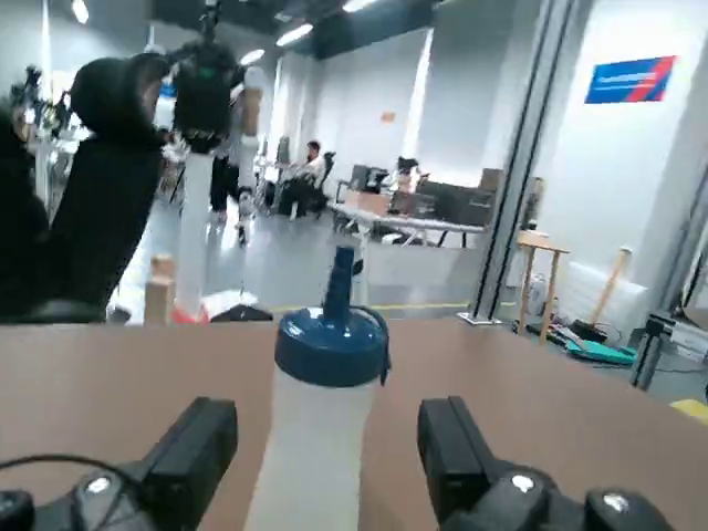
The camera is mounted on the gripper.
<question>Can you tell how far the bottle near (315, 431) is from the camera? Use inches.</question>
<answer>7.8 inches</answer>
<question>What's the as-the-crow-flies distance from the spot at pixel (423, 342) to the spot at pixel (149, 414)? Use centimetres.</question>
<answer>37.7 centimetres</answer>
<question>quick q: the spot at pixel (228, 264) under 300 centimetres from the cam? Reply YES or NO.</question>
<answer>NO</answer>
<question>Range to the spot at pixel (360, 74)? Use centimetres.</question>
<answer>610.8 centimetres</answer>
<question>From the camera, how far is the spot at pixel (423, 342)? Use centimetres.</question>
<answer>62.3 centimetres</answer>
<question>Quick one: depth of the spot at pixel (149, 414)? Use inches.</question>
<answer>14.3 inches</answer>
